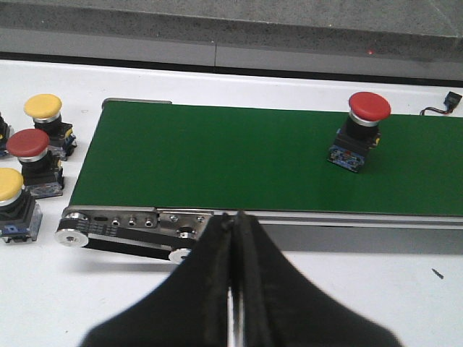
For the red button at x=369, y=106, the width is 3.6 cm.
Between the yellow button at x=42, y=106 and the red button at x=369, y=106, the one closer to the camera is the red button.
The range from the camera to the green conveyor belt at x=156, y=155 is 36.2 cm.
